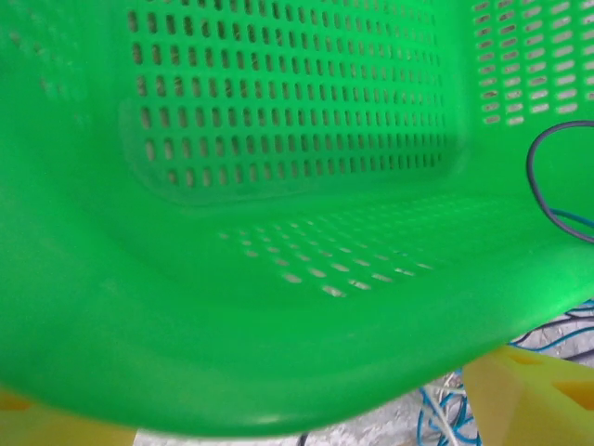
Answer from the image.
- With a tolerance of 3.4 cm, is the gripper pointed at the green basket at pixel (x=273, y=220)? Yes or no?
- yes
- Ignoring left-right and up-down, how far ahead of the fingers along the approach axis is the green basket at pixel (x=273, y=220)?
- 0.06 m
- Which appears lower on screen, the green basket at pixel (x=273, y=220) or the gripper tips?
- the gripper tips
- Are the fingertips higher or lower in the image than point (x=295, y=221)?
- lower
